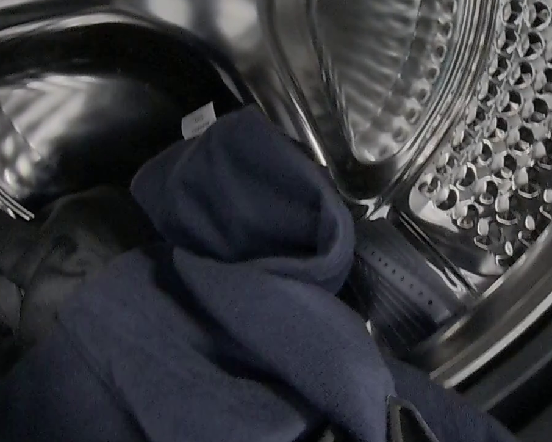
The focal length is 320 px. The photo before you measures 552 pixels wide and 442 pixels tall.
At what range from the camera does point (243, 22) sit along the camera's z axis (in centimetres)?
19.7

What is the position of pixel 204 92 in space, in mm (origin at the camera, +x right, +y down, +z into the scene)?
(-54, -90, 224)

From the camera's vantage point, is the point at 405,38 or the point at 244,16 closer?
the point at 244,16

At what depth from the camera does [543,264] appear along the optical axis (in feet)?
0.325

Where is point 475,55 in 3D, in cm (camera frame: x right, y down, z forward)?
(18.0, -16.4, 24.2)

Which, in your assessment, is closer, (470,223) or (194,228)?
(194,228)

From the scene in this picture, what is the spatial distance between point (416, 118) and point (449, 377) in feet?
0.860

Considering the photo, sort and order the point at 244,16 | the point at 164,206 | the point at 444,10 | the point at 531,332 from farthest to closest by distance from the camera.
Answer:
the point at 444,10
the point at 244,16
the point at 164,206
the point at 531,332

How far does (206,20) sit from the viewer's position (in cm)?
19.4

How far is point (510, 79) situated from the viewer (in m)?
0.207

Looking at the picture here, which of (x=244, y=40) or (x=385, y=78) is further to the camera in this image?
(x=385, y=78)

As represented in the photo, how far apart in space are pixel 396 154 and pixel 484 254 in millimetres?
139

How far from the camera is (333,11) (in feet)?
0.682

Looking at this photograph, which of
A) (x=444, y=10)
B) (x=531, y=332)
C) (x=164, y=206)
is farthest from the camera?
(x=444, y=10)

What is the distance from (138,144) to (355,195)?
0.640 ft

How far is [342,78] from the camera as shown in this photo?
24.2cm

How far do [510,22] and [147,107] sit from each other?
304mm

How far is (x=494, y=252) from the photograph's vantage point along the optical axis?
0.199m

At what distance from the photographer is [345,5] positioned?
0.212 meters

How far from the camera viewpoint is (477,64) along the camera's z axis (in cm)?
24.0

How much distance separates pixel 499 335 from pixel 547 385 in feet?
0.090

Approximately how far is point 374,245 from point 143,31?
22.5 centimetres

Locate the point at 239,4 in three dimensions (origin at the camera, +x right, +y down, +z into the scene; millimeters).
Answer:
(-31, -140, 189)
